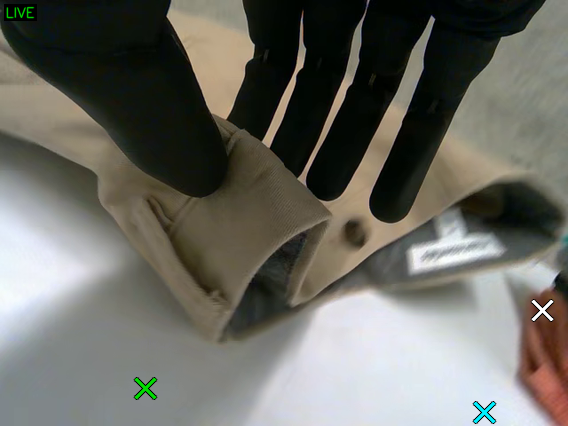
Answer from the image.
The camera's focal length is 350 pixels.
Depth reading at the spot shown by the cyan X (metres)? 0.220 metres
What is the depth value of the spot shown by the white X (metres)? 0.338 metres
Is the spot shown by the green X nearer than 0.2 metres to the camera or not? yes
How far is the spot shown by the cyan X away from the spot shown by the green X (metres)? 0.207 metres
